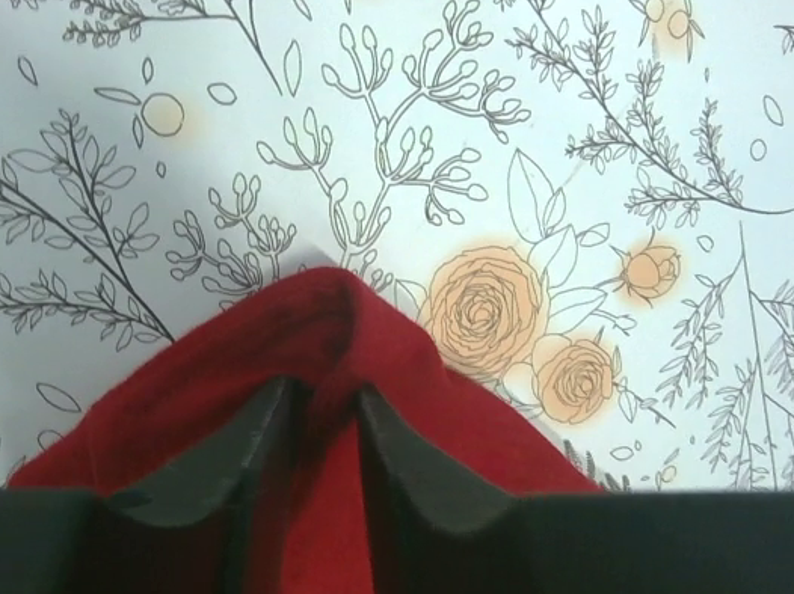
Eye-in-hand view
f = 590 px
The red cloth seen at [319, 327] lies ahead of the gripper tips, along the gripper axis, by 0.5 inches.
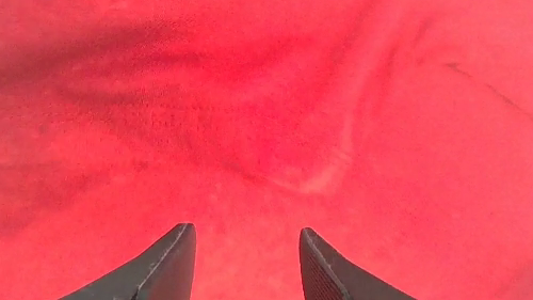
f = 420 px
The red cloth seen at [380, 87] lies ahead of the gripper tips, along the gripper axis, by 3.6 inches.
